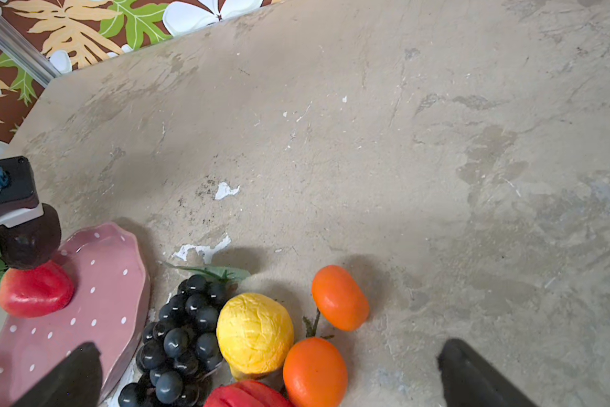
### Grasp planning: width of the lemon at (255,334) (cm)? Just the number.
5.4

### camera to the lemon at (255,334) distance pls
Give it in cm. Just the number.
24.3

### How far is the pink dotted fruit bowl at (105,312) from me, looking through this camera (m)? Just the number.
0.360

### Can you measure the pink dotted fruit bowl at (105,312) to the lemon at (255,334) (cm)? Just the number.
19.7

